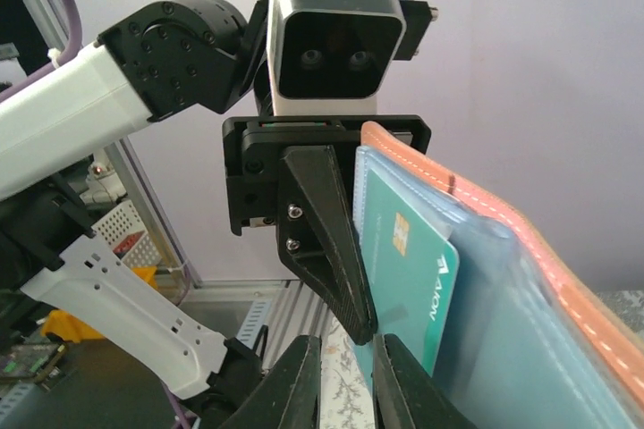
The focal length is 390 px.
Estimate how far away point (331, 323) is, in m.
0.661
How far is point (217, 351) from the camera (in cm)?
42.5
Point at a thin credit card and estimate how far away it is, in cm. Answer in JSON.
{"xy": [410, 255], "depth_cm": 10.7}
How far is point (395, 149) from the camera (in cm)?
12.0
